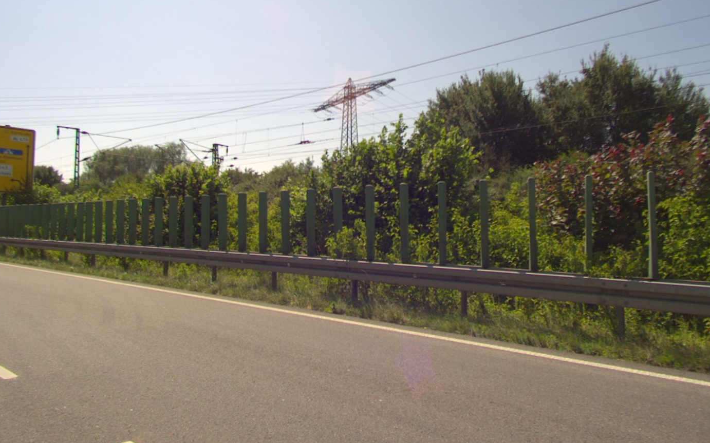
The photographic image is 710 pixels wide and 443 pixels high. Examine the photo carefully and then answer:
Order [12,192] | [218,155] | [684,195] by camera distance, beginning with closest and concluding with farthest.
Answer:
[684,195] < [12,192] < [218,155]

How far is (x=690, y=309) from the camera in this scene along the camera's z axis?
5541 millimetres

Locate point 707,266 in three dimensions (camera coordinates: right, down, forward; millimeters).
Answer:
(5092, 633, 7805)

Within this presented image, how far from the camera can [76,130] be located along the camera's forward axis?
37.1 m

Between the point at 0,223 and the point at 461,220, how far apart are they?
19.1 meters

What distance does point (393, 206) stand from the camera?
12006mm

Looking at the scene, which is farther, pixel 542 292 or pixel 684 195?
pixel 684 195

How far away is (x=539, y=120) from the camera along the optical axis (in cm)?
3940

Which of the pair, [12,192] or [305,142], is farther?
[305,142]

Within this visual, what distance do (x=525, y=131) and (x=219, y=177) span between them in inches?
1132

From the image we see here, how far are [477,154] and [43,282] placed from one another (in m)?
10.7

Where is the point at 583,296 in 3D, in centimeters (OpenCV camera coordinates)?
(263, 85, 613)

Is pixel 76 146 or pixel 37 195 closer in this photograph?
pixel 37 195

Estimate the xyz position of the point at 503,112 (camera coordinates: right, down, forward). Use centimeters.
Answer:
(1165, -833, 4082)

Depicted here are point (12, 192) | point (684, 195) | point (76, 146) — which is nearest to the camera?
point (684, 195)

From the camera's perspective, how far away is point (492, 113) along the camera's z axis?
133ft

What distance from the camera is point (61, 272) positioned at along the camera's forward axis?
14.1 m

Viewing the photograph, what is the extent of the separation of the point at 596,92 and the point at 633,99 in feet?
7.74

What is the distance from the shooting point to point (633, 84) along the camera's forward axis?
35.2 meters

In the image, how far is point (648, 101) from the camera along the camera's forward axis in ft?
117

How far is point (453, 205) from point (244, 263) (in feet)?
15.3

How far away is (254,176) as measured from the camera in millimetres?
64948

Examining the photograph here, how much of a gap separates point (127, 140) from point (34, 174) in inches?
636
